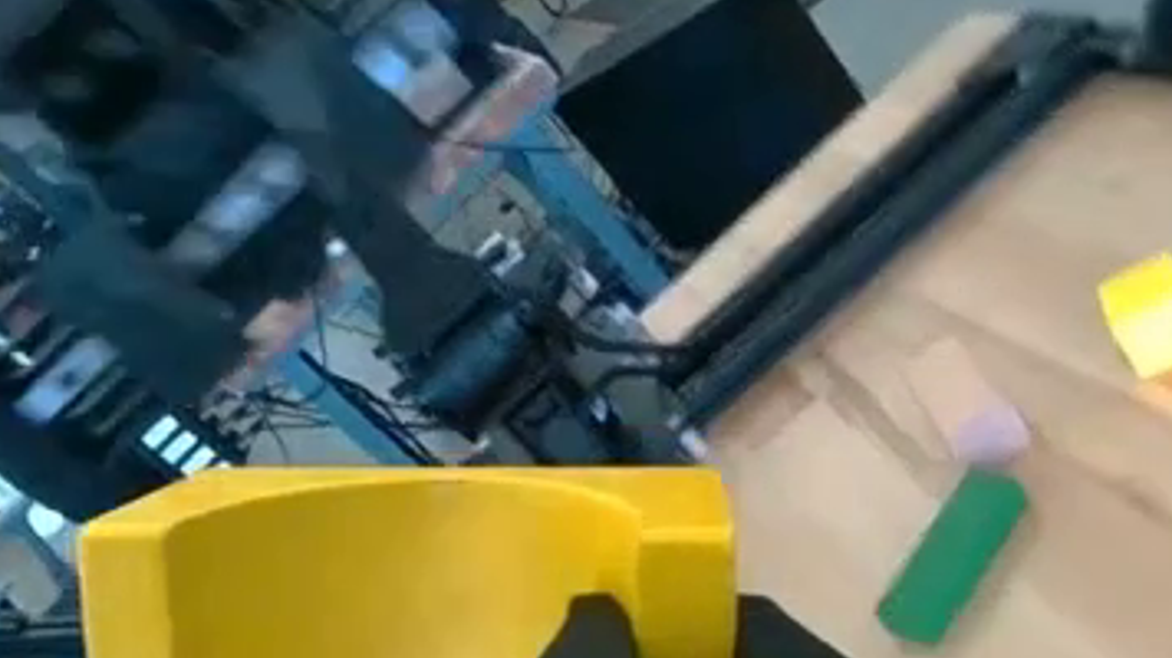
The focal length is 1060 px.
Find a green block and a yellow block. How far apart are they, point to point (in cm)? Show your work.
Green block: at (943, 570), depth ≈ 41.5 cm
Yellow block: at (1150, 304), depth ≈ 41.4 cm
Gap in the image plane ≈ 13.3 cm
Depth gap = 41.5 - 41.4 = 0.1 cm
Distance = √(gap in the image plane² + depth gap²) = √(13.3² + 0.1²) = 13.3 cm
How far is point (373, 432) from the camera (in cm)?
192.7
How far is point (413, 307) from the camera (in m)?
0.594
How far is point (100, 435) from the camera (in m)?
1.903
